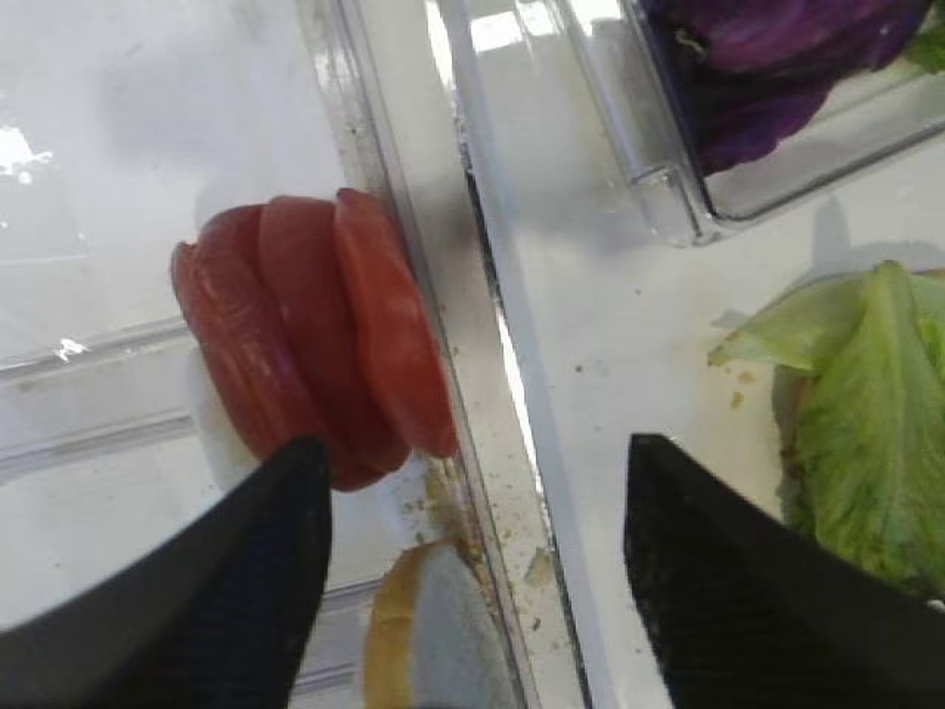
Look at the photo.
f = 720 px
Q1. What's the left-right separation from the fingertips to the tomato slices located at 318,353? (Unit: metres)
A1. Left by 0.036 m

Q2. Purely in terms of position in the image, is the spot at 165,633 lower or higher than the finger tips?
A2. Lower

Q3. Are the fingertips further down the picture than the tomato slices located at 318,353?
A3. Yes

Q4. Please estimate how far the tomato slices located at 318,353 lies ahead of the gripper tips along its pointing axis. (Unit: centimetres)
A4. About 4.9 cm

